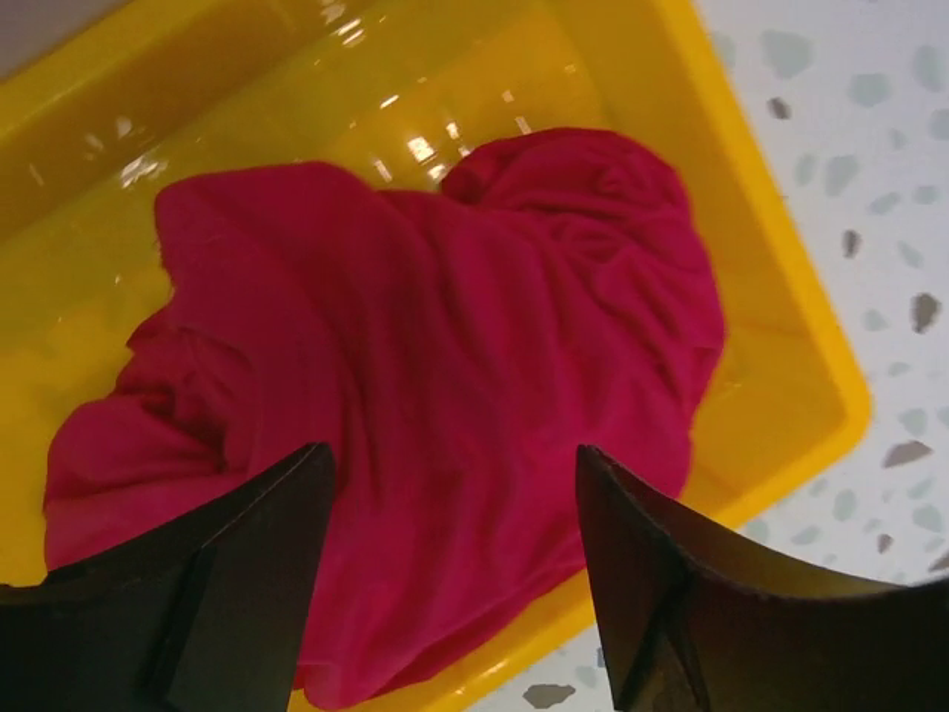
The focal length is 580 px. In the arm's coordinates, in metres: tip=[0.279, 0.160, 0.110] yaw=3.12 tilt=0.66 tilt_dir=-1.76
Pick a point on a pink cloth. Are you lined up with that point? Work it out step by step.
Pink cloth: pixel (522, 315)
Spot straight below the gripper: (442, 416)
Offset right in the image ~ 0.025 m
Offset up in the image ~ 0.033 m
Image right, in the arm's axes = (cos(yaw), sin(yaw)) = (cos(3.12), sin(3.12)) = (-1.000, 0.022)
Image up, in the arm's axes = (-sin(yaw), cos(yaw)) = (-0.022, -1.000)
Move = offset right * image right + offset up * image up = 0.025 * (-1.000, 0.022) + 0.033 * (-0.022, -1.000) = (-0.026, -0.032) m
Goal = tip + move = (0.279, 0.160) + (-0.026, -0.032) = (0.253, 0.128) m
Length of the move = sqrt((-0.026)**2 + (-0.032)**2) = 0.041 m
Lined up (within 0.02 m)? 0.041 >= 0.02, so no
